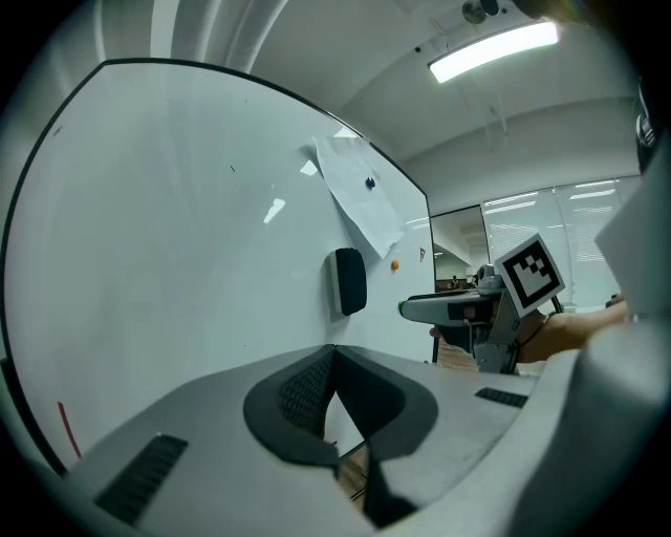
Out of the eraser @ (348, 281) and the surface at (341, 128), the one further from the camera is the surface at (341, 128).
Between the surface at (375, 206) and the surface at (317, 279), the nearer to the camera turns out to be the surface at (317, 279).
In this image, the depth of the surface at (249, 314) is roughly 0.194 meters.
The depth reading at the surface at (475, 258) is 2.679 meters.
